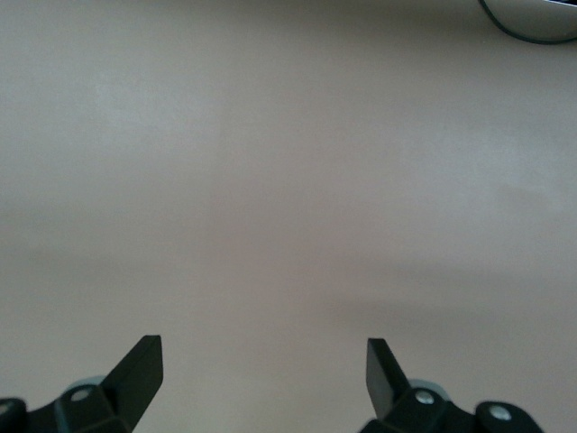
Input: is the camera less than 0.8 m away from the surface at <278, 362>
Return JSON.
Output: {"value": true}
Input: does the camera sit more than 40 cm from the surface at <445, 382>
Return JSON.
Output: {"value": true}
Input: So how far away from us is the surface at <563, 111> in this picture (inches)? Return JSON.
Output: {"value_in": 21.9}
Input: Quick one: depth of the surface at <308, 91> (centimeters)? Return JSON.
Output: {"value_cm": 54.6}
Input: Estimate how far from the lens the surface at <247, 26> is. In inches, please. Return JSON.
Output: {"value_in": 20.9}
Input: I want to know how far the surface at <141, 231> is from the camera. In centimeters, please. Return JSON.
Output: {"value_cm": 57.3}
